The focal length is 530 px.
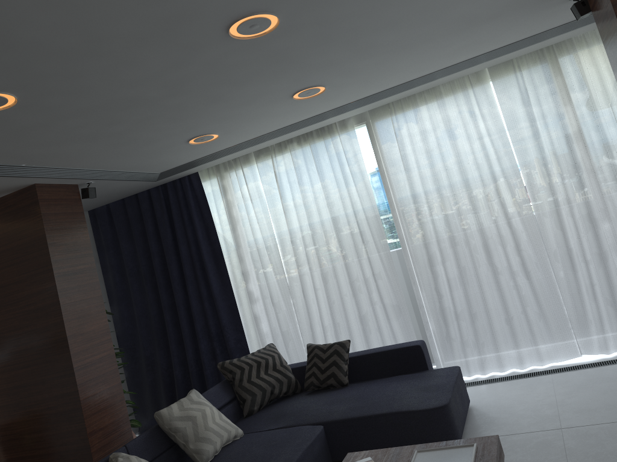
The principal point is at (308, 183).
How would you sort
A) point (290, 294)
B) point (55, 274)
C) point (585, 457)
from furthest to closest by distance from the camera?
point (290, 294) > point (55, 274) > point (585, 457)

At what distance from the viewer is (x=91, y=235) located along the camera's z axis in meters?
6.14

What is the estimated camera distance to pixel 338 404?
3.82 meters

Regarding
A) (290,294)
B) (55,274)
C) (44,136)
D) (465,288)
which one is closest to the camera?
(44,136)

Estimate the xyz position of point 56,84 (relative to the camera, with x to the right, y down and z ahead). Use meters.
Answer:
(-1.24, -0.49, 2.62)

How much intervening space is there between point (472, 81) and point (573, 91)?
811 mm

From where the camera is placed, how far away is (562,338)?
14.4 ft

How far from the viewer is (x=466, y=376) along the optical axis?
184 inches

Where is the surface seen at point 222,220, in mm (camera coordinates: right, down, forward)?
(-917, 392, 5647)

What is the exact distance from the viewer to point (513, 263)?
14.9 feet

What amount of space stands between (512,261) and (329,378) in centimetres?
183

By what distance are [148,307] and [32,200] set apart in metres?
2.04

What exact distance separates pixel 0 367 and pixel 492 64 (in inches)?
191

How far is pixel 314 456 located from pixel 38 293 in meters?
2.56

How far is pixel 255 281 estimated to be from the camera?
5532 mm

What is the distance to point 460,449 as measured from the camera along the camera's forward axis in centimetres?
255

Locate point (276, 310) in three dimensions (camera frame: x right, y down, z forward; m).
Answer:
(-0.32, 1.28, 5.36)

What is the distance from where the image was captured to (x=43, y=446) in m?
4.26

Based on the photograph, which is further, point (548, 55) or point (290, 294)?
point (290, 294)

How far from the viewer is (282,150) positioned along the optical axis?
5393mm

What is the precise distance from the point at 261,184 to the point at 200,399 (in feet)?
7.67

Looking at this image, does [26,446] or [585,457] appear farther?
[26,446]
